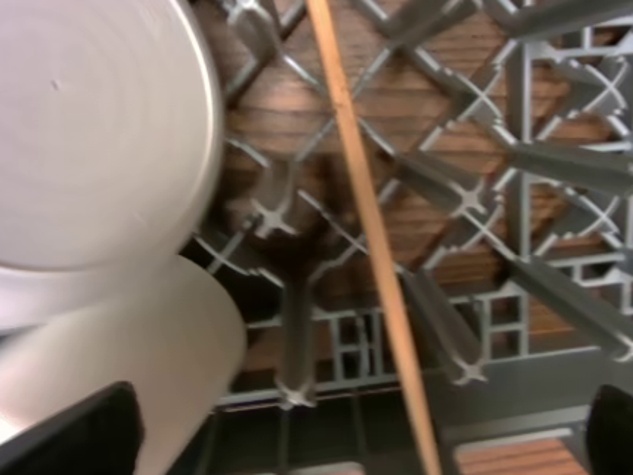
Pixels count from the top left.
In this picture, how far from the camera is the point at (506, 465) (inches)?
Roughly 6.7 inches.

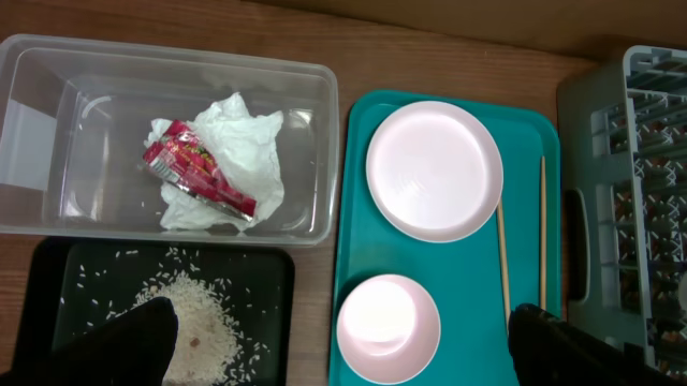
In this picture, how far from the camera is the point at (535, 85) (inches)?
Roughly 20.5 inches.

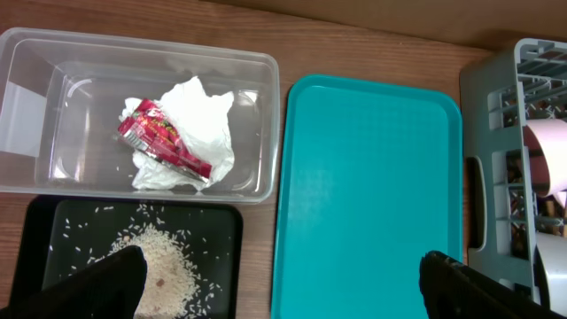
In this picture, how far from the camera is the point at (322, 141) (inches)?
Roughly 18.3 inches.

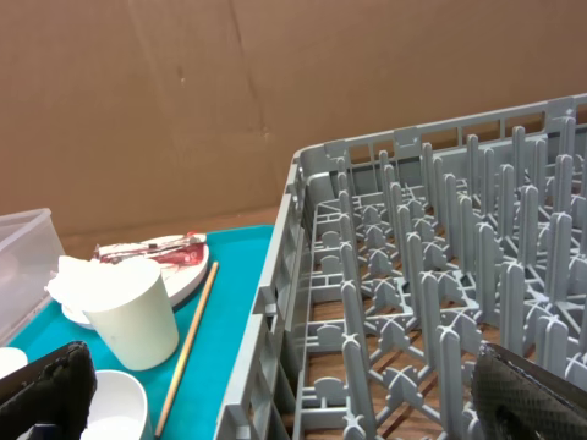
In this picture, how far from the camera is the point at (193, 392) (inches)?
Roughly 13.0 inches.

